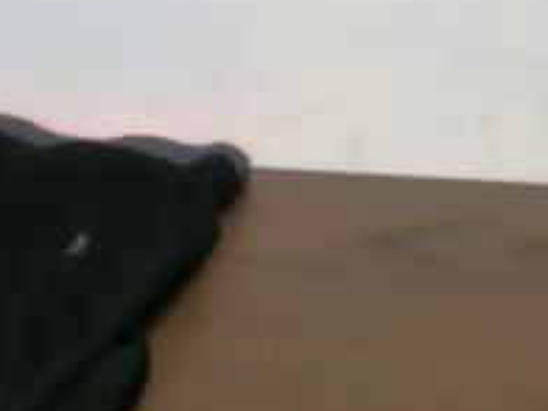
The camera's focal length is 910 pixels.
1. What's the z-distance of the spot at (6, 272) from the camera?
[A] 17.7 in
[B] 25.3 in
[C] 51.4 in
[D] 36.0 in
A
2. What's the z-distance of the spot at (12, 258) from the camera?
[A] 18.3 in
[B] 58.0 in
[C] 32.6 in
A
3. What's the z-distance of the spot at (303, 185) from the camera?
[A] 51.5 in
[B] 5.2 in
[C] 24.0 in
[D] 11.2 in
C
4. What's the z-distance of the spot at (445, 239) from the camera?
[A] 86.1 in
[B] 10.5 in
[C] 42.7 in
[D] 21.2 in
D
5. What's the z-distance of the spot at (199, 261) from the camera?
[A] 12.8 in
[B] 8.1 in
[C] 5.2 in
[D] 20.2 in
D
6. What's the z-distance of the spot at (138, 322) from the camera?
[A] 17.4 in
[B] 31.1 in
A
